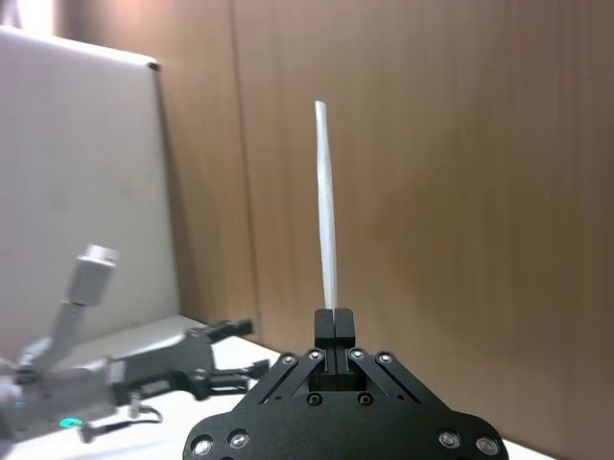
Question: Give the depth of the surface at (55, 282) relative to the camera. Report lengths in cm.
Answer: 85.7 cm.

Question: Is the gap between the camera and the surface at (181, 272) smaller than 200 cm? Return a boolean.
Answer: True

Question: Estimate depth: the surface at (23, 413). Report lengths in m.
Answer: 0.324 m.

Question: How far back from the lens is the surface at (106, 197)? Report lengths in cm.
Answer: 93.0 cm.

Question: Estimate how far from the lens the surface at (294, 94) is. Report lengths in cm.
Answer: 63.2 cm.

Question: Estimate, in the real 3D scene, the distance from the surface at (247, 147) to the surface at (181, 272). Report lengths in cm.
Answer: 47.5 cm.

